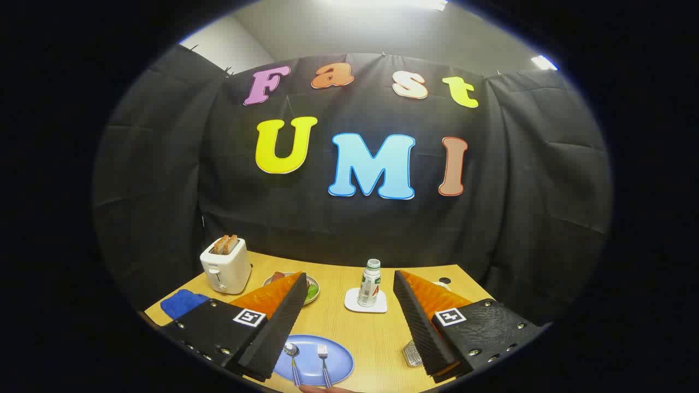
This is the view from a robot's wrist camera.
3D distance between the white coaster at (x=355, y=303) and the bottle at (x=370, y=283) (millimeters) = 135
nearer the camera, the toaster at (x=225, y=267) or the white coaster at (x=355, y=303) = toaster
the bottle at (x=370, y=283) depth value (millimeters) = 459
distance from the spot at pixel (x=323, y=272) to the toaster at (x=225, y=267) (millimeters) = 420
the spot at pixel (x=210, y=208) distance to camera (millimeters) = 805
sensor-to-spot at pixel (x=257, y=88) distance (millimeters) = 652
